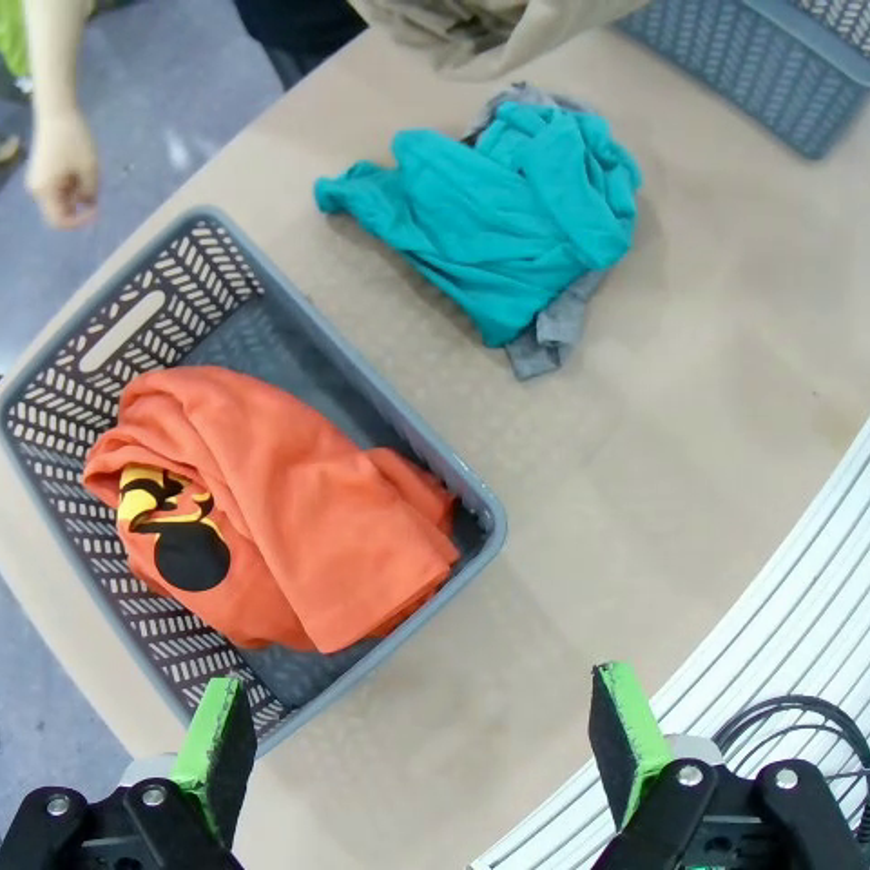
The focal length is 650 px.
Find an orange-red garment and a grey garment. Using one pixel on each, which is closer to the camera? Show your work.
Orange-red garment: at (307, 528), depth ≈ 39.9 cm
Grey garment: at (557, 339), depth ≈ 46.1 cm
Comparison: 39.9 < 46.1
Closer to the camera: orange-red garment
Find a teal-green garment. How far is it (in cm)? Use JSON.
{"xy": [513, 209], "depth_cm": 44.9}
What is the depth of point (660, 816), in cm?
8.2
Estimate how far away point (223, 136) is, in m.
1.59
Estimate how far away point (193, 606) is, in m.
0.39
